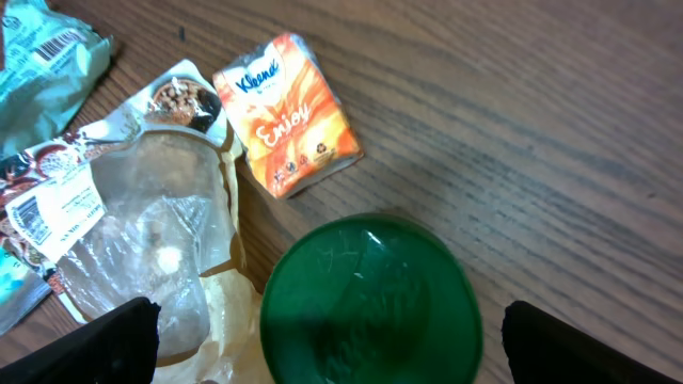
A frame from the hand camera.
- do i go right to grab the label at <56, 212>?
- No.
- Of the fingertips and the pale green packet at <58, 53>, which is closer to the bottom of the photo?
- The fingertips.
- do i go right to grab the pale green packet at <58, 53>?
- No.
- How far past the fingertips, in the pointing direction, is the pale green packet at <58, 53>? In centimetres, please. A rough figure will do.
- 15 centimetres.
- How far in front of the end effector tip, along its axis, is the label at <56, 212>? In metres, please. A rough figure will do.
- 0.08 metres.
